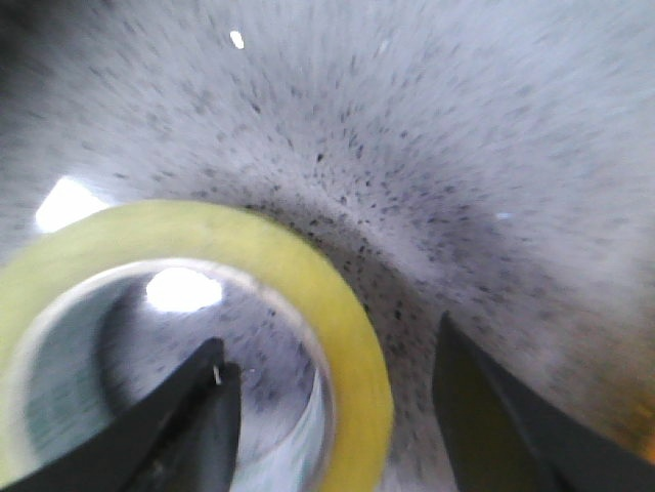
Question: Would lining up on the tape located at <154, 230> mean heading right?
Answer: No.

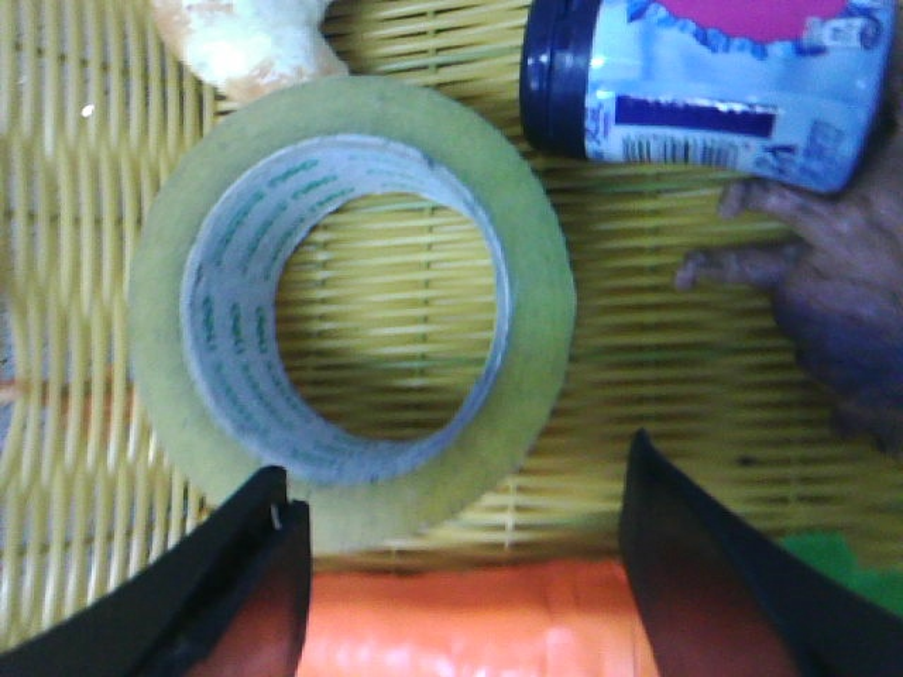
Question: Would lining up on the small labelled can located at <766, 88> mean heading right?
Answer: Yes.

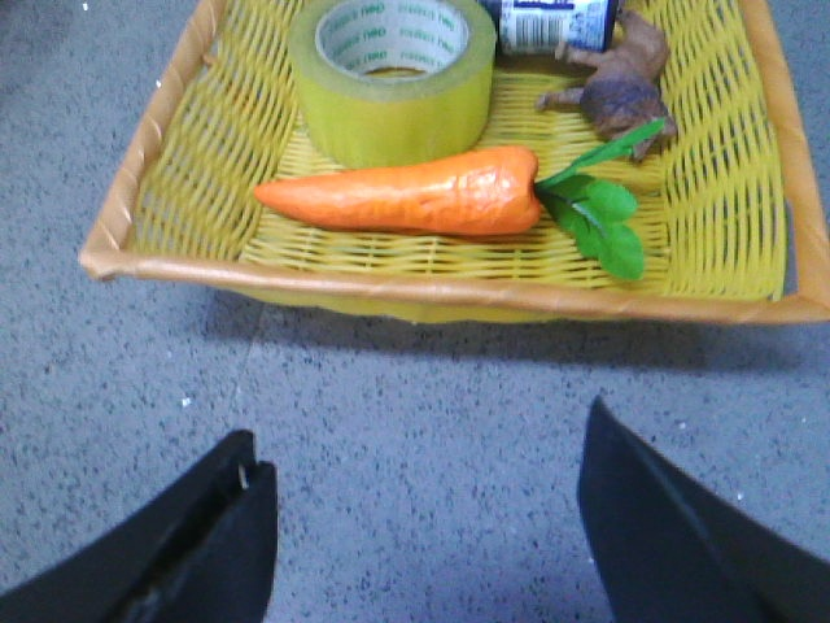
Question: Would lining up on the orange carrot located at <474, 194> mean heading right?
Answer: Yes.

